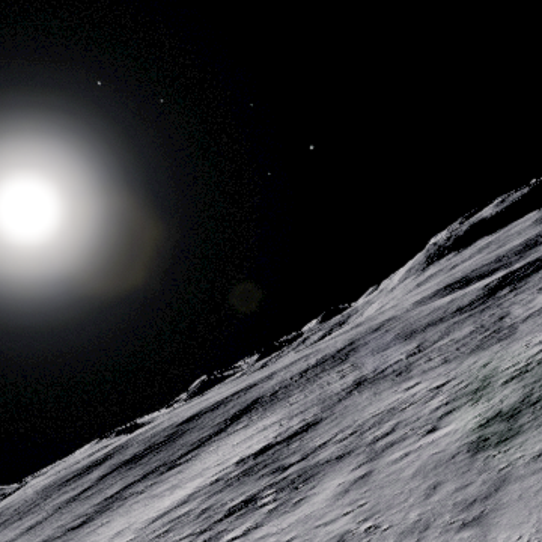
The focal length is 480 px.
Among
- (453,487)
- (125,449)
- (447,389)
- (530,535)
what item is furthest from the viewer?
(125,449)

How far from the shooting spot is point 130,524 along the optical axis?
95.4 feet

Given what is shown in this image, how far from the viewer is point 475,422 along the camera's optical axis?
1606cm

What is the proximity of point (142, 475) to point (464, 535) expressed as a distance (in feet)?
139

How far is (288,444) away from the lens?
92.2 ft

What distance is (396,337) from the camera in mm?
45305

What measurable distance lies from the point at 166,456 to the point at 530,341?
1516 inches

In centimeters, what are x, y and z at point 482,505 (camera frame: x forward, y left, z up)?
(1039, -495, -551)

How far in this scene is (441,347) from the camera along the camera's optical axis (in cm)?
3205

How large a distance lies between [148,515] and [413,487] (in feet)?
70.6

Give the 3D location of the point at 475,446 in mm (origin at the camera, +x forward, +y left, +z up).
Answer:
(14022, -6347, -5507)

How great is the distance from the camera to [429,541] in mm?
9987

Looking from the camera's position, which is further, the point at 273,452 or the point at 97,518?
the point at 97,518

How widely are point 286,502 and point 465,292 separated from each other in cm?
3841

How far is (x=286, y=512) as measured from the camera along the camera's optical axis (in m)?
16.8

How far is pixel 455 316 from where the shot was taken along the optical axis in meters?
41.2

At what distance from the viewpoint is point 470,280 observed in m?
73.9

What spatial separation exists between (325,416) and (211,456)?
12.2 metres

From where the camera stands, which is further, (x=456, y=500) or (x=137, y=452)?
(x=137, y=452)

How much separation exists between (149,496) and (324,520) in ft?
82.1

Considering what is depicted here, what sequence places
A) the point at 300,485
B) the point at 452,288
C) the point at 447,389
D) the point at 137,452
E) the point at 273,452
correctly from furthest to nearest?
the point at 452,288
the point at 137,452
the point at 273,452
the point at 447,389
the point at 300,485

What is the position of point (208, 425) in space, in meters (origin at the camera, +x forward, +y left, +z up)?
(53.65, 6.96, -17.86)

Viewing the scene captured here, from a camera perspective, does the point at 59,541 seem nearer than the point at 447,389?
No
